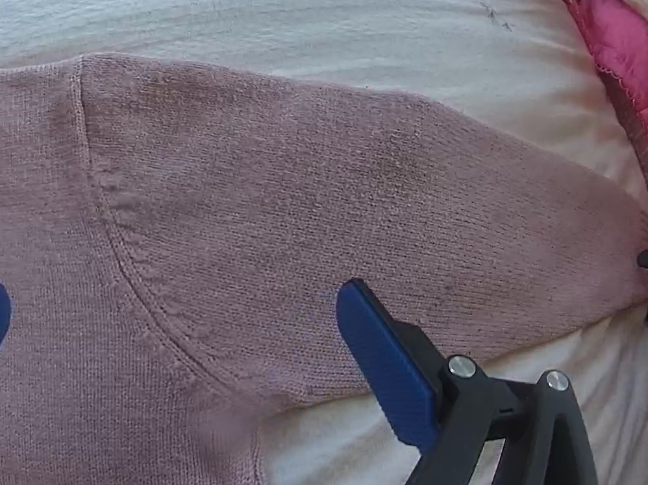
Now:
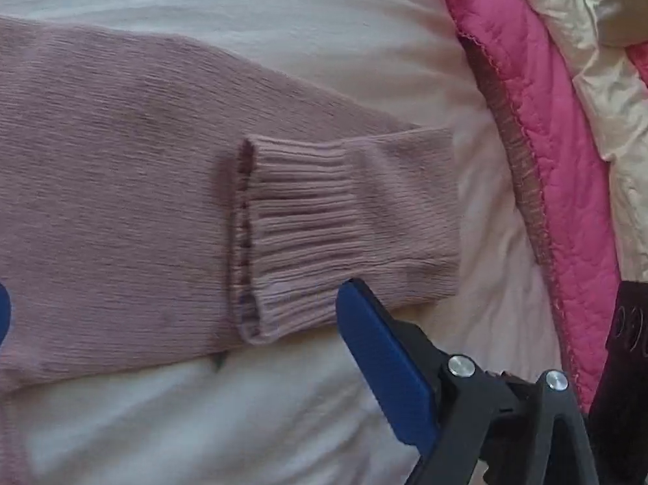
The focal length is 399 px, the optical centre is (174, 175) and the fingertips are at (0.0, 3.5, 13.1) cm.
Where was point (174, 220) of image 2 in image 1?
[418, 255]
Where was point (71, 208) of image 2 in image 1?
[338, 246]
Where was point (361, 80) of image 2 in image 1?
[535, 124]
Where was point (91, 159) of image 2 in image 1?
[353, 203]
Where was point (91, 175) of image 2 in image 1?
[354, 216]
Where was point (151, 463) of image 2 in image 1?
[377, 481]
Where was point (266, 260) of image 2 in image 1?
[483, 291]
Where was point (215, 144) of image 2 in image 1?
[444, 188]
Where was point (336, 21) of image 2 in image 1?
[510, 71]
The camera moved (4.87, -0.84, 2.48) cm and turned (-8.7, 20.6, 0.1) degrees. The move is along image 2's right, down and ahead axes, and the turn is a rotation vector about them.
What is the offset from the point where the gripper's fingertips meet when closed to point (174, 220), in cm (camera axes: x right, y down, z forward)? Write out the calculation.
Same point in image 1: (418, 255)
Lens distortion: too large to triangulate
Depth ≈ 16.6 cm
Right of the camera = (x - centre x) * depth / focal length = (174 - 174) * 16.6 / 399 = 0.0 cm
Down from the camera = (y - centre y) * depth / focal length = (220 - 175) * 16.6 / 399 = 1.9 cm
Offset = (right, down, depth) - fingertips = (0.0, 1.9, 16.6) - (0.0, 3.5, 13.1) = (0.0, -1.6, 3.5) cm
Between the fingers? no
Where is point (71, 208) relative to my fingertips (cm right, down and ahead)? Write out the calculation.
Same point in image 1: (338, 246)
Lens distortion: too large to triangulate
Depth ≈ 15.4 cm
Right of the camera = (x - centre x) * depth / focal length = (71 - 174) * 15.4 / 399 = -4.0 cm
Down from the camera = (y - centre y) * depth / focal length = (208 - 175) * 15.4 / 399 = 1.3 cm
Offset = (right, down, depth) - fingertips = (-4.0, 1.3, 15.4) - (0.0, 3.5, 13.1) = (-4.0, -2.2, 2.3) cm
Between the fingers? no
